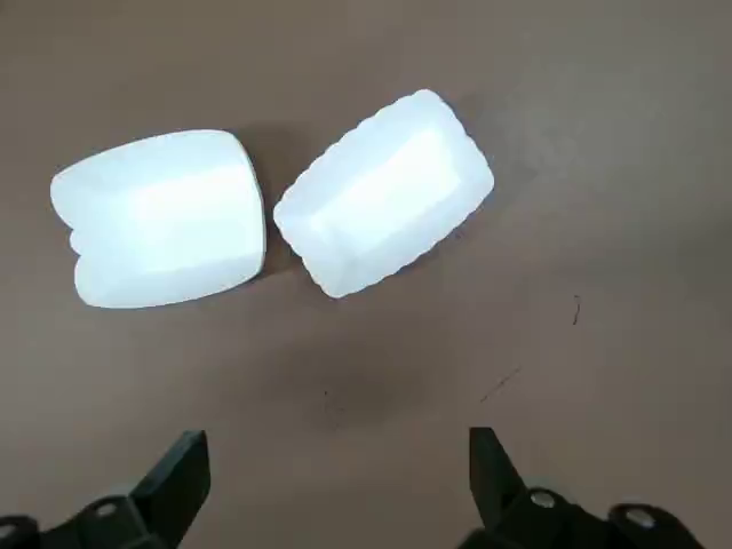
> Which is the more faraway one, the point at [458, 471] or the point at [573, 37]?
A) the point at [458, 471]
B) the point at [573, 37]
A
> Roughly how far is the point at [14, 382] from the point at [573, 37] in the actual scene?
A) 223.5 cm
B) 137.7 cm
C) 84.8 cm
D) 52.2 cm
D
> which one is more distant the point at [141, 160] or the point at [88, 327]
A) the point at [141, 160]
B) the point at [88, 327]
B
